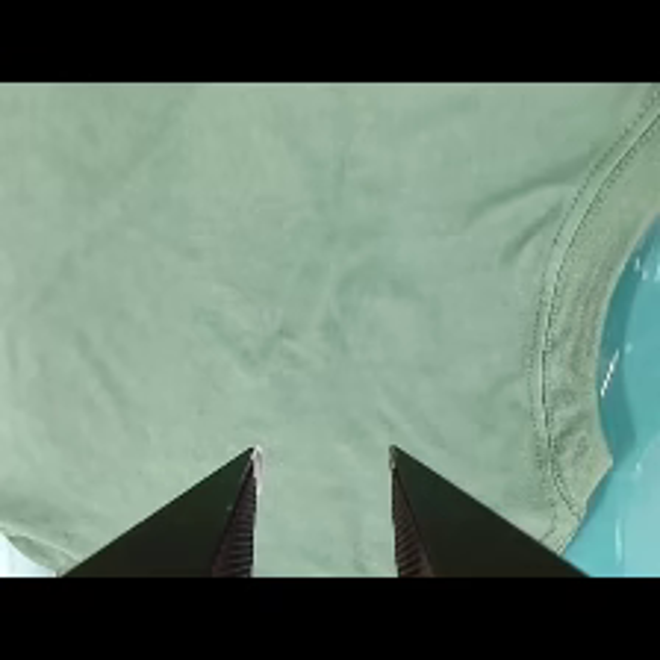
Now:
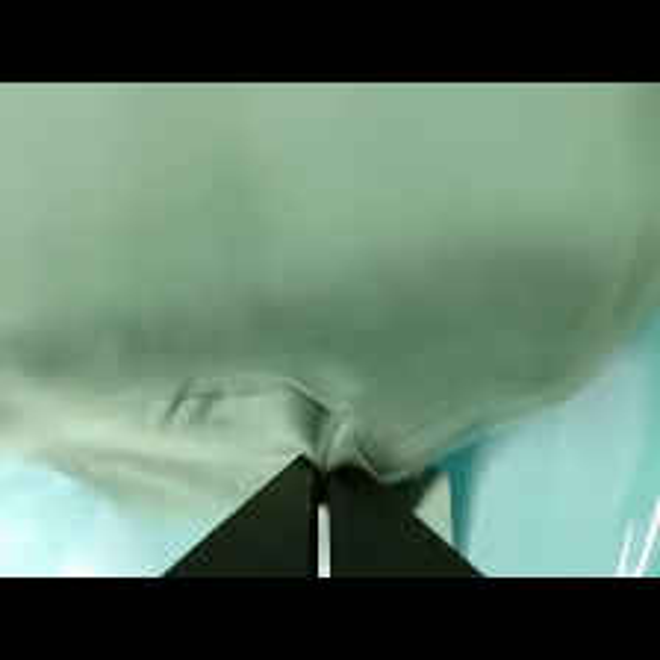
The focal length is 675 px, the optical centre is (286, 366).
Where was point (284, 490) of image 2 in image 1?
on the gripper
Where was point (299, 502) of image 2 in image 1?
on the gripper
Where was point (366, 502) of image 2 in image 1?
on the gripper
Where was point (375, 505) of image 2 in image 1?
on the gripper
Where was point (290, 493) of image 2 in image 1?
on the gripper
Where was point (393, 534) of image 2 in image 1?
on the gripper
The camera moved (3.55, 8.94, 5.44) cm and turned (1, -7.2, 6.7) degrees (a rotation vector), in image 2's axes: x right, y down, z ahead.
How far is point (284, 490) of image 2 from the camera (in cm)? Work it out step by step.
Match in image 1: it moves with the camera, so can't triangulate
Estimated depth ~ 13.9 cm
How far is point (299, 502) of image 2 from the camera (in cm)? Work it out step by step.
Match in image 1: it moves with the camera, so can't triangulate
Estimated depth ~ 13.4 cm
